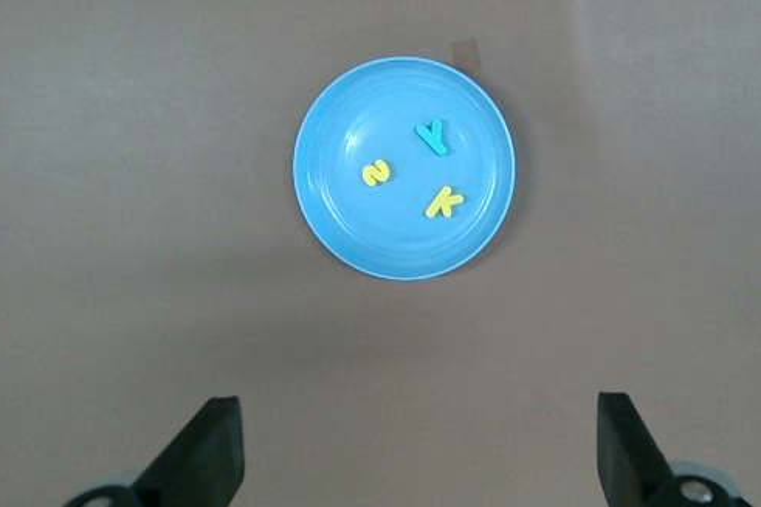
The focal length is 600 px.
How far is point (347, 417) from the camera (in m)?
0.576
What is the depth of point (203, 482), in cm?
12.7
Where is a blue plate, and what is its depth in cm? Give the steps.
Location: (374, 225)
Edge pixels: (325, 89), (482, 246)
Size in pixels = sqrt((482 - 325)^2 + (246 - 89)^2) = 222 px
Physical size ≈ 19.8 cm
Depth = focal length * physical size / size in pixels = 600 * 19.8 / 222 = 53.5 cm
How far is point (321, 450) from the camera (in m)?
0.580
